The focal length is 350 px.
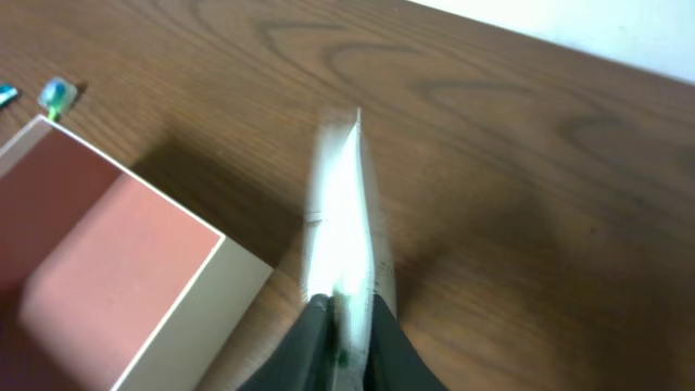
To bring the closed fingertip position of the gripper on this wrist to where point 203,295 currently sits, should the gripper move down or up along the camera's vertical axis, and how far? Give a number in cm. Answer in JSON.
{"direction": "down", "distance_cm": 2.6}

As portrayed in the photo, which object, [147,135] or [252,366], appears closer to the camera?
[252,366]

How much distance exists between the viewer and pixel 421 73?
0.35 meters

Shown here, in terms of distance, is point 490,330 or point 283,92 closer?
point 490,330

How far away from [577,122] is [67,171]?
1.446ft

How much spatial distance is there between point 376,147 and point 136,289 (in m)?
0.24

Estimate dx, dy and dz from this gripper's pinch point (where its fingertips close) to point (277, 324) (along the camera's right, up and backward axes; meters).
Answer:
(-0.051, -0.064, -0.174)

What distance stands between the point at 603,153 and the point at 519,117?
73mm

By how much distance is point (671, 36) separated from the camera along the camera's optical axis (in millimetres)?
278

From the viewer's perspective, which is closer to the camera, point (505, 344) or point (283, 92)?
point (505, 344)

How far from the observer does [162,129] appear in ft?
1.18

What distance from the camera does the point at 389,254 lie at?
0.915 feet

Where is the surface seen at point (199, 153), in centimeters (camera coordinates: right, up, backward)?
(-14.1, 3.9, -34.3)

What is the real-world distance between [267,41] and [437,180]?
0.25 meters

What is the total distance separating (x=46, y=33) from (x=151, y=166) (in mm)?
284

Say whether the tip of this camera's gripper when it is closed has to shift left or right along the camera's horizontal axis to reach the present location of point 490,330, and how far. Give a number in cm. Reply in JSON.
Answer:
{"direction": "right", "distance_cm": 10.4}

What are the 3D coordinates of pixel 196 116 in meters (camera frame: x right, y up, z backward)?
(-0.153, 0.080, -0.362)

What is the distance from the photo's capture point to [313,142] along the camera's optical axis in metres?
0.33

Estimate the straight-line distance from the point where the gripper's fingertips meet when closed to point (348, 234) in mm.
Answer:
24

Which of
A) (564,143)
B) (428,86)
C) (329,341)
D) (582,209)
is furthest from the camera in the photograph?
(428,86)

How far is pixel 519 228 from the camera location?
0.28m

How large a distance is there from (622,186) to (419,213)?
0.536 ft

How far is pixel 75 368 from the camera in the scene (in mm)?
271

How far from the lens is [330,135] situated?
1.091ft

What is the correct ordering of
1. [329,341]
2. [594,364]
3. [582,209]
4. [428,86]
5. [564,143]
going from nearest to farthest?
[329,341] < [594,364] < [582,209] < [564,143] < [428,86]

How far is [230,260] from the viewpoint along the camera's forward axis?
0.718ft

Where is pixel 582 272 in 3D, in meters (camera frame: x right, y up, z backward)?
(0.175, -0.057, -0.257)
